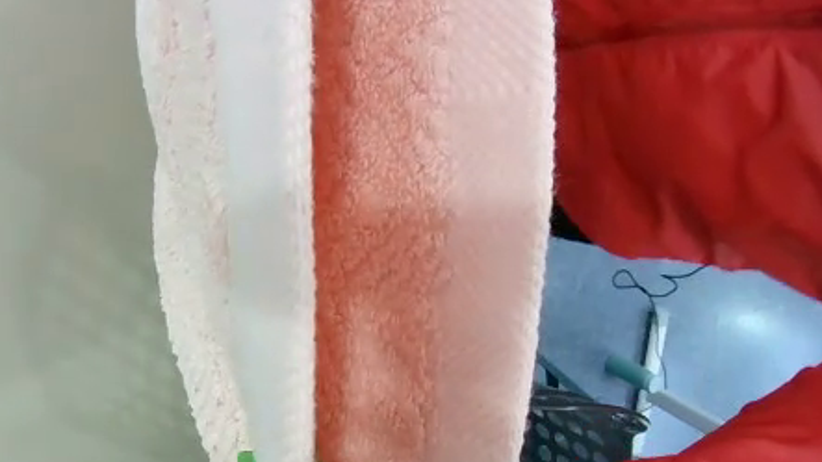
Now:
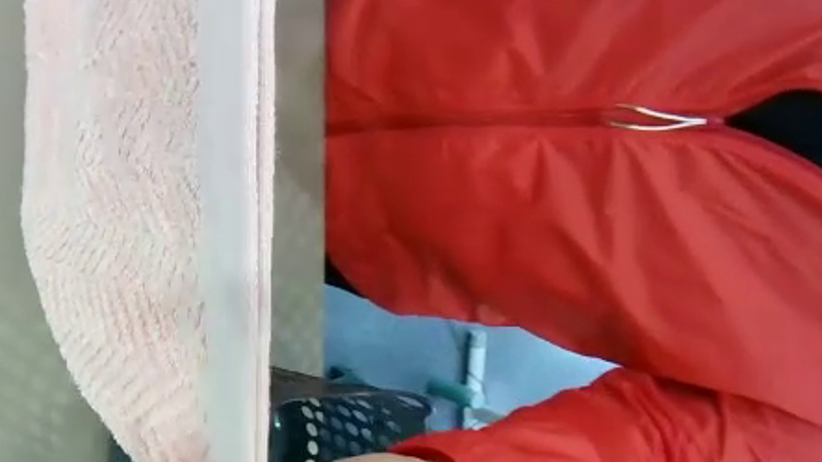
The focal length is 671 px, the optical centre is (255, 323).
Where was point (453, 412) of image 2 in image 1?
[629, 394]
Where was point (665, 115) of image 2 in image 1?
out of view
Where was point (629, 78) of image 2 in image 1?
out of view
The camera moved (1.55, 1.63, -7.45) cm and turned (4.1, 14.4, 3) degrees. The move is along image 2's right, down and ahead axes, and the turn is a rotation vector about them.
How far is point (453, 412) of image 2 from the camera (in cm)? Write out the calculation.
Match in image 1: (629, 394)
Lens distortion: too large to triangulate
Depth ≈ 208.4 cm
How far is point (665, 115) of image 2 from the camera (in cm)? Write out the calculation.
Match in image 1: out of view, so can't triangulate
Depth ≈ 37.0 cm
